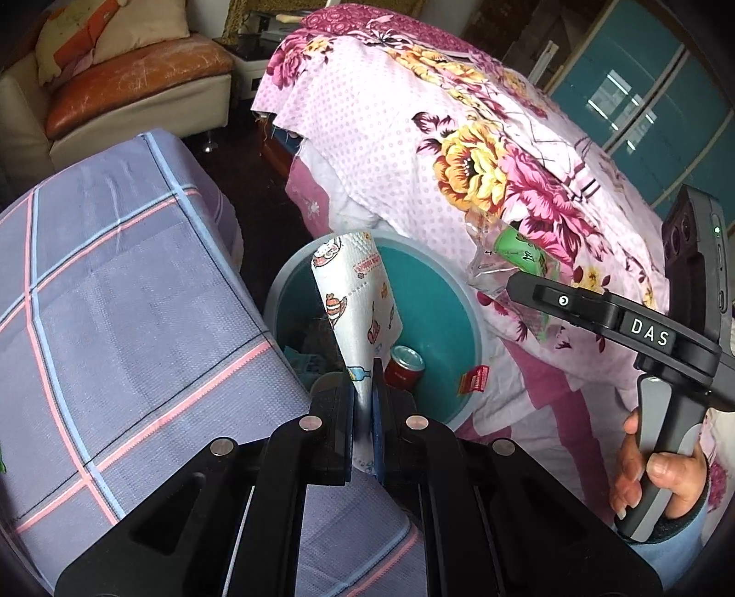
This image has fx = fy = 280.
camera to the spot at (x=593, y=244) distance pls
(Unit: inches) Estimated at 9.8 inches.
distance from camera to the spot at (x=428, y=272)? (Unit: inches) Close to 13.3 inches.
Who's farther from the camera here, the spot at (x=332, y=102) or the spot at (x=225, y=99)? The spot at (x=225, y=99) is deeper.
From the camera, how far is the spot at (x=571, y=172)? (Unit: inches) Looks like 12.1 inches.
